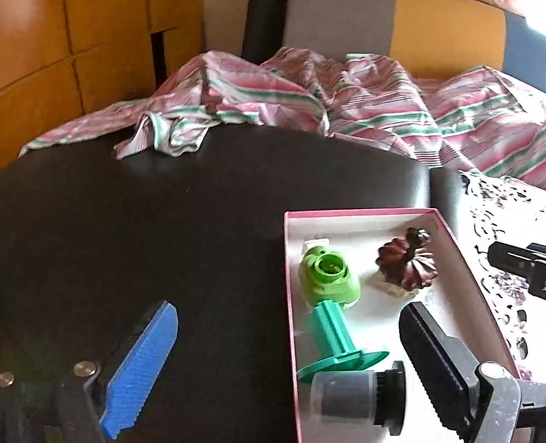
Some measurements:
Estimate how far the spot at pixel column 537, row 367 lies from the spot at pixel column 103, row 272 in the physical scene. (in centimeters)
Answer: 49.3 centimeters
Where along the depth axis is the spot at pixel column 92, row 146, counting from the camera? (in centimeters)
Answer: 57.6 centimeters
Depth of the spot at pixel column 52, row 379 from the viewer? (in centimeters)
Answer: 22.5 centimeters
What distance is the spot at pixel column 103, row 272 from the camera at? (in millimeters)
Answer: 331 millimeters
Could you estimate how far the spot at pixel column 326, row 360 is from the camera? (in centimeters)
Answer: 21.1 centimeters
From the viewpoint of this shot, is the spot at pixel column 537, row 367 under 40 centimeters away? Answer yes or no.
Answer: Yes
